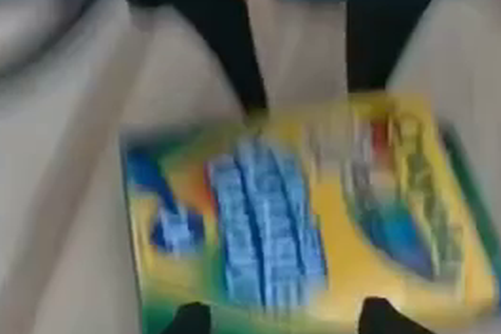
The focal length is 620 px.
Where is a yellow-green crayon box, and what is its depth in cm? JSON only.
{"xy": [308, 211], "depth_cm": 16.7}
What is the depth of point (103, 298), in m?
0.20
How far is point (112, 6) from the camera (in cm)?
26.0
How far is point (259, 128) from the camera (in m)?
0.18
